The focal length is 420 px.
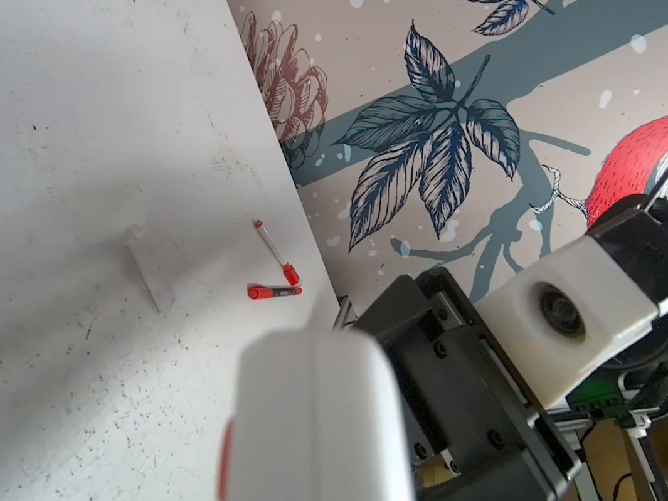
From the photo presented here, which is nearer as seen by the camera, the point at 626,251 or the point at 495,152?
the point at 626,251

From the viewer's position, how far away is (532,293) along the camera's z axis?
0.154 m

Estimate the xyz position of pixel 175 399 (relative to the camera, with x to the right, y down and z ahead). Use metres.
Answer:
(-0.121, 0.105, 0.319)

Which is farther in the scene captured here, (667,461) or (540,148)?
(667,461)

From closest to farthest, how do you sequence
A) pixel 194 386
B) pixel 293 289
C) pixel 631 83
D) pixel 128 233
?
pixel 128 233 → pixel 194 386 → pixel 293 289 → pixel 631 83

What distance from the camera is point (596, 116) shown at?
65.7 cm

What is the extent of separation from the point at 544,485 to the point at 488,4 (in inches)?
26.05

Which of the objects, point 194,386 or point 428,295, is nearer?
point 428,295

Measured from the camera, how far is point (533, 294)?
154 mm

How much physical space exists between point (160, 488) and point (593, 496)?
0.811 metres

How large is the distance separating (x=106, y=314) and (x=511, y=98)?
0.642m

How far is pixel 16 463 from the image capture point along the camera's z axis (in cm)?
20.3

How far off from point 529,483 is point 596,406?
14.8 cm

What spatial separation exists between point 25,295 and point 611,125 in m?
0.753

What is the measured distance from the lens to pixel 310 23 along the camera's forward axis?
709mm

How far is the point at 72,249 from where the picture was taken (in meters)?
0.264

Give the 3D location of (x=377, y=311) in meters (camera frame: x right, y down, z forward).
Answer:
(0.019, 0.025, 0.195)

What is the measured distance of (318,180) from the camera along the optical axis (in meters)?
0.783

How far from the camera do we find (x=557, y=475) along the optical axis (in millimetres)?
177

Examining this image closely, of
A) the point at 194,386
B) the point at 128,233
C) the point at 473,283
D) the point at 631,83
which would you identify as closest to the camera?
the point at 128,233

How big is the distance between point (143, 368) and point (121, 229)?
0.098 m

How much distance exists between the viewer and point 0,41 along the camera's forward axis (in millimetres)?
252

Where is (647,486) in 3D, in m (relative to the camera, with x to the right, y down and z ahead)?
(0.447, 0.315, 0.662)
